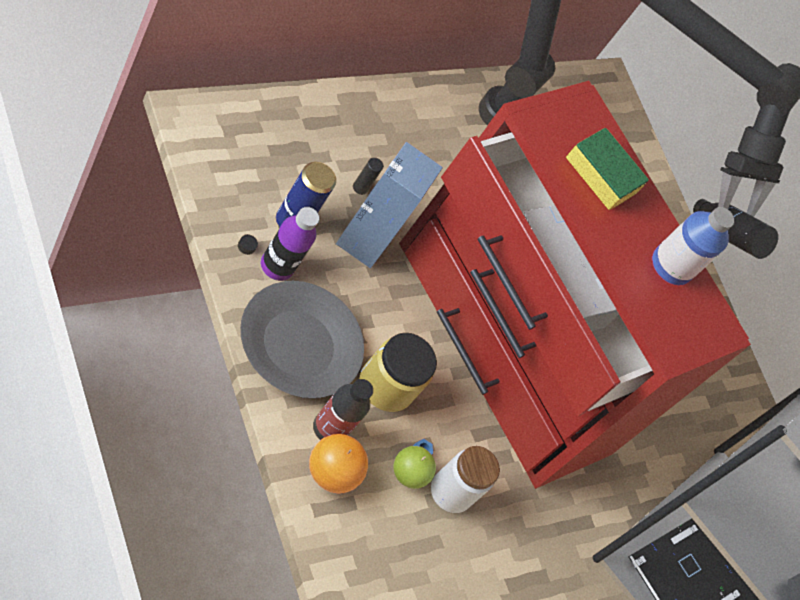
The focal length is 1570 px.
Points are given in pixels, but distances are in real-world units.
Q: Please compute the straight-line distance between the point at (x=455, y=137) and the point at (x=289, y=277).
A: roughly 0.43 m
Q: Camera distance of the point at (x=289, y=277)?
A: Its depth is about 2.33 m.
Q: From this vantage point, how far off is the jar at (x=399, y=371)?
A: Looks like 2.21 m.
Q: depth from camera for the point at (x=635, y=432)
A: Roughly 2.31 m.
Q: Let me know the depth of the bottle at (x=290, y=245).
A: 2.24 m.
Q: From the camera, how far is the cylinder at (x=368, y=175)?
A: That's 2.41 m.
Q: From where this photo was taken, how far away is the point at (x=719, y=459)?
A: The depth is 2.46 m.
